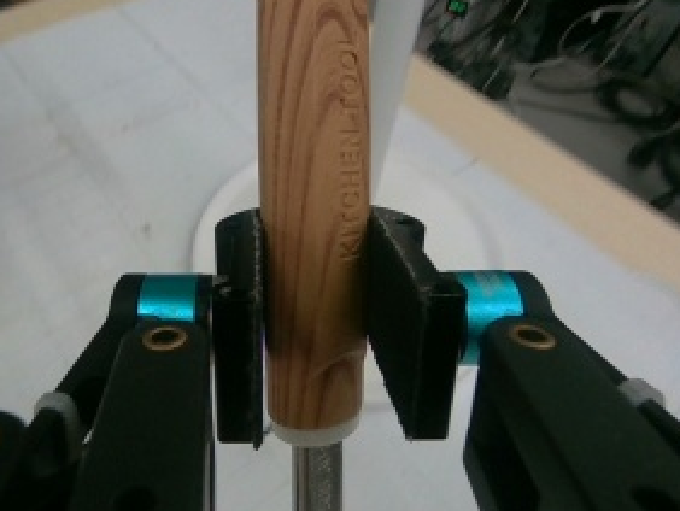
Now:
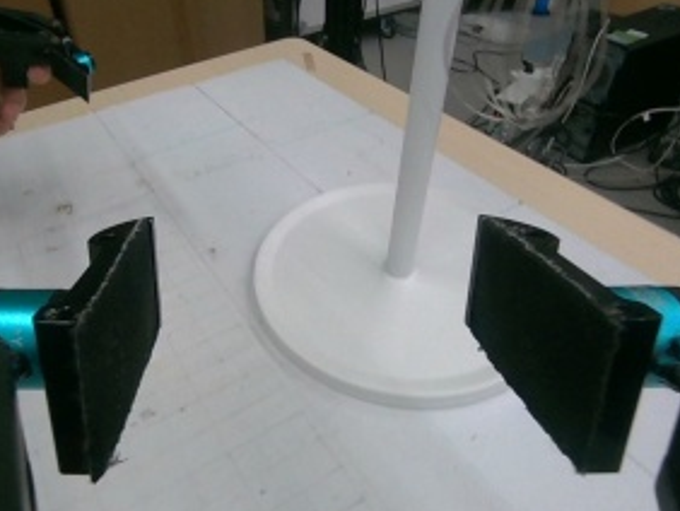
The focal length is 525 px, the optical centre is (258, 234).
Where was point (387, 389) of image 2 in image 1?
hidden
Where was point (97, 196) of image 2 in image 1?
[12, 159]
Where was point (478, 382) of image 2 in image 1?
hidden
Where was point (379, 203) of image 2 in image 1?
hidden
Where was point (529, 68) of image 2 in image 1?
out of view
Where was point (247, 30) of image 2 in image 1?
out of view
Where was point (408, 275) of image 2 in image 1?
hidden
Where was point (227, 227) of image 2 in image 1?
[162, 198]
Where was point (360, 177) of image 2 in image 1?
hidden
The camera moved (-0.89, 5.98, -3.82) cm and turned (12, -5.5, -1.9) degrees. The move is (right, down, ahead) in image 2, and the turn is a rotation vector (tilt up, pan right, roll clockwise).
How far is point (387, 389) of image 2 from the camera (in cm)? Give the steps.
Same point in image 1: hidden, so can't triangulate
Depth by eye ≈ 29.4 cm
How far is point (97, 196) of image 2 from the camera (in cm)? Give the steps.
Same point in image 1: (12, 159)
Lens distortion: small
Corrected for the turn = (12, 159) rotated by (-12, 5.5, 1.9) degrees = (74, 263)
Disparity in y = 263 - 196 = 67 px
Pixels from centre = 263 - 234 = 29 px
Depth = (focal length · move down - pixels from centre · move ahead) / disparity = (525 · 5.98 - 29 · (-3.82)) / 67 = (3139.5 - (-110.78)) / 67 = 3250.28 / 67 = 48.5 cm
